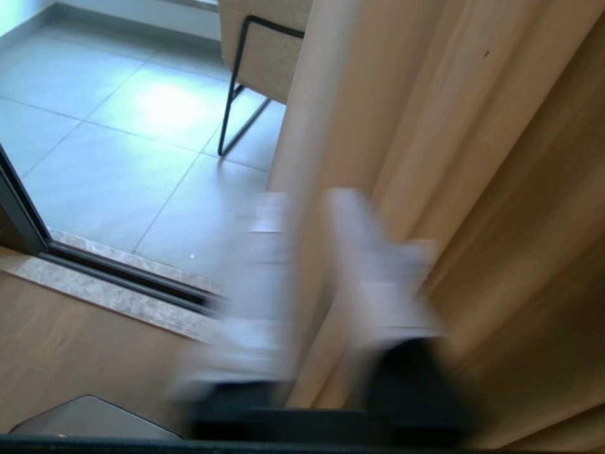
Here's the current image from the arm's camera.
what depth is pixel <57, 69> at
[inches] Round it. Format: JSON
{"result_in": 79}

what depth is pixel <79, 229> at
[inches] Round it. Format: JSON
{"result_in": 56}

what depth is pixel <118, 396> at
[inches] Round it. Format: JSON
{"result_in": 43}

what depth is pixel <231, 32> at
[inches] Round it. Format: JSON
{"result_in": 53}

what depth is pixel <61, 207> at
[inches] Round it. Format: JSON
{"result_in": 58}

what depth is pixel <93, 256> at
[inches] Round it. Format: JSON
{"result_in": 52}

